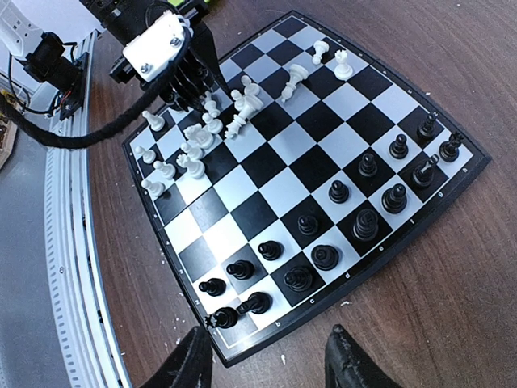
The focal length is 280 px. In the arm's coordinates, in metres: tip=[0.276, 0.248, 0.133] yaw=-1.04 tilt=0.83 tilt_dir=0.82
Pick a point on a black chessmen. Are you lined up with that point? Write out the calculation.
Black chessmen: pixel (393, 197)
Spot straight below the gripper: (309, 315)
Error right in the picture ≈ 0.067 m
Error up in the picture ≈ 0.077 m
Picture right, in the arm's axes = (cos(yaw), sin(yaw)) = (cos(-1.04), sin(-1.04)) = (0.506, -0.862)
Picture up, in the arm's axes = (-sin(yaw), cos(yaw)) = (0.862, 0.506)
Move = error right × picture right + error up × picture up = 0.067 × (0.506, -0.862) + 0.077 × (0.862, 0.506) = (0.100, -0.019) m
Goal = tip + move = (0.276, 0.248) + (0.100, -0.019) = (0.376, 0.229) m
Distance to move = √(0.100² + (-0.019)²) = 0.102 m
Lined up (within 0.02 m)? 0.102 ≥ 0.02, so no
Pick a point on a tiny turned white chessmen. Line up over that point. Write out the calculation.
Tiny turned white chessmen: pixel (157, 121)
Spot straight below the gripper: (309, 315)
Error right in the picture ≈ -0.154 m
Error up in the picture ≈ 0.198 m
Picture right, in the arm's axes = (cos(yaw), sin(yaw)) = (cos(-1.04), sin(-1.04)) = (0.506, -0.862)
Picture up, in the arm's axes = (-sin(yaw), cos(yaw)) = (0.862, 0.506)
Move = error right × picture right + error up × picture up = -0.154 × (0.506, -0.862) + 0.198 × (0.862, 0.506) = (0.093, 0.233) m
Goal = tip + move = (0.276, 0.248) + (0.093, 0.233) = (0.369, 0.481) m
Distance to move = √(0.093² + 0.233²) = 0.251 m
Lined up before the move (within 0.02 m)? 0.251 ≥ 0.02, so no
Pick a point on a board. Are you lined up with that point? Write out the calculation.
Board: pixel (270, 175)
Spot straight below the gripper: (309, 315)
Error right in the picture ≈ -0.026 m
Error up in the picture ≈ 0.114 m
Picture right, in the arm's axes = (cos(yaw), sin(yaw)) = (cos(-1.04), sin(-1.04)) = (0.506, -0.862)
Picture up, in the arm's axes = (-sin(yaw), cos(yaw)) = (0.862, 0.506)
Move = error right × picture right + error up × picture up = -0.026 × (0.506, -0.862) + 0.114 × (0.862, 0.506) = (0.085, 0.080) m
Goal = tip + move = (0.276, 0.248) + (0.085, 0.080) = (0.361, 0.328) m
Distance to move = √(0.085² + 0.080²) = 0.117 m
Lined up (within 0.02 m)? 0.117 ≥ 0.02, so no
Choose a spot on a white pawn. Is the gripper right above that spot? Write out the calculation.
White pawn: pixel (320, 46)
Spot straight below the gripper: (309, 315)
Error right in the picture ≈ 0.035 m
Error up in the picture ≈ 0.241 m
Picture right, in the arm's axes = (cos(yaw), sin(yaw)) = (cos(-1.04), sin(-1.04)) = (0.506, -0.862)
Picture up, in the arm's axes = (-sin(yaw), cos(yaw)) = (0.862, 0.506)
Move = error right × picture right + error up × picture up = 0.035 × (0.506, -0.862) + 0.241 × (0.862, 0.506) = (0.225, 0.092) m
Goal = tip + move = (0.276, 0.248) + (0.225, 0.092) = (0.501, 0.340) m
Distance to move = √(0.225² + 0.092²) = 0.243 m
Lined up (within 0.02 m)? 0.243 ≥ 0.02, so no
